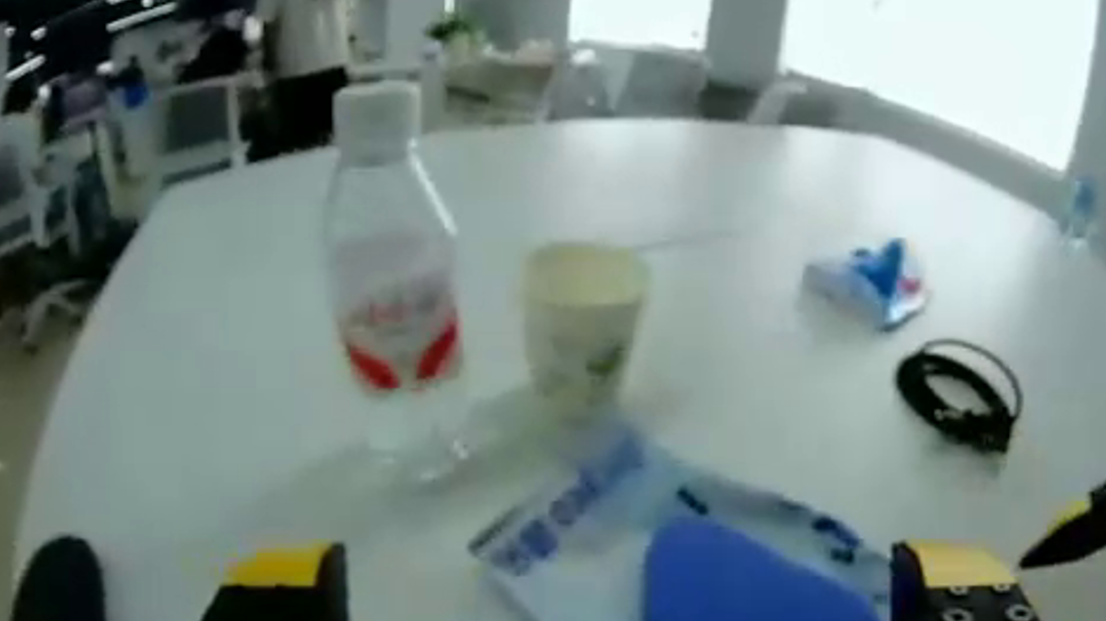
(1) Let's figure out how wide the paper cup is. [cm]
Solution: 5
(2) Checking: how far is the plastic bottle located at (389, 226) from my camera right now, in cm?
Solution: 16
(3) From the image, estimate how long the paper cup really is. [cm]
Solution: 9
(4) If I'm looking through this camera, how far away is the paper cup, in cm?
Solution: 22
